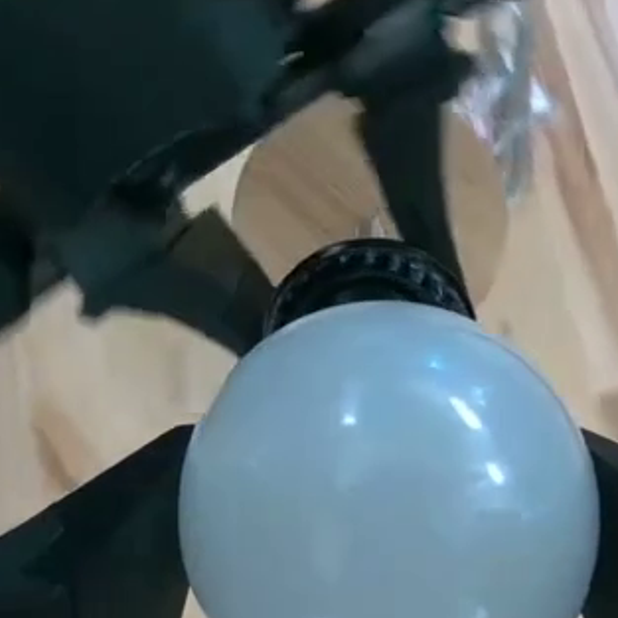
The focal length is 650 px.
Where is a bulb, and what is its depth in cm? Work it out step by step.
Position in the image: (391, 502)
Opposite edges: (180, 499), (597, 499)
Span in pixels = 597 - 180 = 417 px
Actual span ~ 5.4 cm
Distance = focal length * actual span / span in pixels = 650 * 5.4 / 417 = 8.4 cm
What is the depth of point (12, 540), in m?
0.066
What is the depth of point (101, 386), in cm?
42.6
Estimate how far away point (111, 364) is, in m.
0.429
